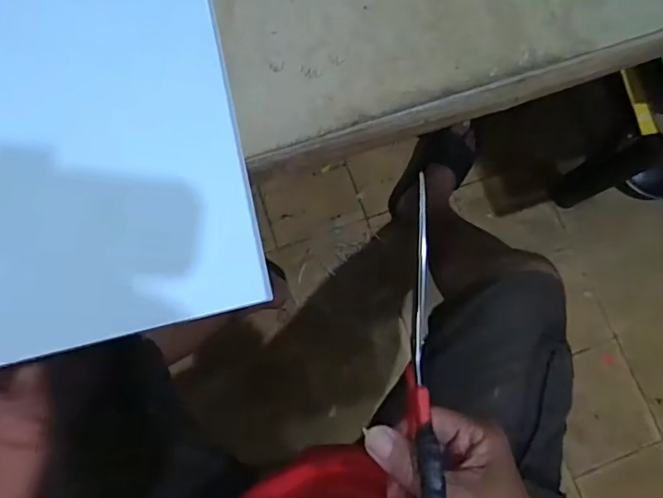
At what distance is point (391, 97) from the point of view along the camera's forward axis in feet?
1.107

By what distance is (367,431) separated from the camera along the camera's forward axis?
0.356 meters

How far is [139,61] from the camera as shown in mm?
330

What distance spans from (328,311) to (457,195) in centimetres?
35.8

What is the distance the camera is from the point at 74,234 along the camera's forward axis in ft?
1.033

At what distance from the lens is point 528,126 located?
978mm

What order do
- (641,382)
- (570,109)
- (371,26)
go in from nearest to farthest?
(371,26), (570,109), (641,382)

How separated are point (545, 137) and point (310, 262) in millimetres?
528

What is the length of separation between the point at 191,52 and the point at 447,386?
1.386 ft

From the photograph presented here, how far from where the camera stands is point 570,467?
0.994 meters

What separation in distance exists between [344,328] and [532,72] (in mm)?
745

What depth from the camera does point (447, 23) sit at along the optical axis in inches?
13.61

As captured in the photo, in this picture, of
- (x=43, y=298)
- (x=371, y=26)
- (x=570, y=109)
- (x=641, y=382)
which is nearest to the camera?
(x=43, y=298)

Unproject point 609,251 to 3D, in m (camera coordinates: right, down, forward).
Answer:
(0.565, -0.001, 1.024)

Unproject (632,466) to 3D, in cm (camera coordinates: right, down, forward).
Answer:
(55.8, 39.0, 98.9)

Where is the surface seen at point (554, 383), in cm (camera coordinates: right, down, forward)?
(22.6, 13.1, 53.2)

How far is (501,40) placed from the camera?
1.119ft

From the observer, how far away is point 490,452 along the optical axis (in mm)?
359

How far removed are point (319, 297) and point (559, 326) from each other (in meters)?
0.536

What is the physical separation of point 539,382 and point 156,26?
1.558 feet

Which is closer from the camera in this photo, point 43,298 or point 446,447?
point 43,298

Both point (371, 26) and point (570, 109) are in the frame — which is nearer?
point (371, 26)

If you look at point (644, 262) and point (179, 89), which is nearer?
point (179, 89)
